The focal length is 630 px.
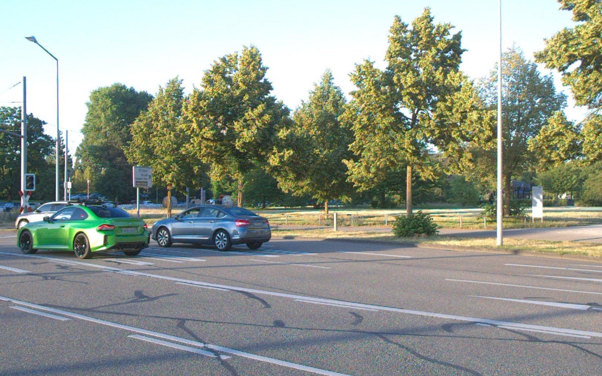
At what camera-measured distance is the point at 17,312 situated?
27.9 ft

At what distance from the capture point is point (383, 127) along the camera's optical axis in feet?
86.7

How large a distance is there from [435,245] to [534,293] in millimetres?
12405

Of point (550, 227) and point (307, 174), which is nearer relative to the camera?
point (550, 227)

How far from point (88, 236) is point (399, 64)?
16.6 meters

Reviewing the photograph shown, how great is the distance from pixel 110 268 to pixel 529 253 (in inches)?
521

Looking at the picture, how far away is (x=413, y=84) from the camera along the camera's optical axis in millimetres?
25025

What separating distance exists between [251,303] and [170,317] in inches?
60.6

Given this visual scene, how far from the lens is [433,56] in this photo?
25.5 meters

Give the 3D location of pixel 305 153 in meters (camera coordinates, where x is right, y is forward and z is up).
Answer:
(0.25, 33.20, 1.73)

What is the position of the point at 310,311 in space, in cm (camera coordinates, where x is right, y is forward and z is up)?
(14, 892, -168)

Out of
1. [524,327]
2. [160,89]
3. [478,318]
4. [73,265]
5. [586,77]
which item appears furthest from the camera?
[160,89]

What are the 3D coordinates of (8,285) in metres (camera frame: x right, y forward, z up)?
(-5.26, 11.17, -1.68)

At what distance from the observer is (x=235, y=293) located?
10.7 meters

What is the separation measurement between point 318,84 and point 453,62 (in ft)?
48.0

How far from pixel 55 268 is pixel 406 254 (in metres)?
10.3

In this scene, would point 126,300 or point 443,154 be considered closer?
point 126,300

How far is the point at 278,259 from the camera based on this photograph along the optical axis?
17.3 meters

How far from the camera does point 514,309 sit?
30.8 feet

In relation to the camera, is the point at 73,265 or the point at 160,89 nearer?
the point at 73,265

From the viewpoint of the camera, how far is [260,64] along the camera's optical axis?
33.4m

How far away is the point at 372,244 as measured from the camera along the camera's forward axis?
2429 cm

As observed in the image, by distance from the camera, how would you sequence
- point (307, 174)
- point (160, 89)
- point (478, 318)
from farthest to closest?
point (160, 89), point (307, 174), point (478, 318)
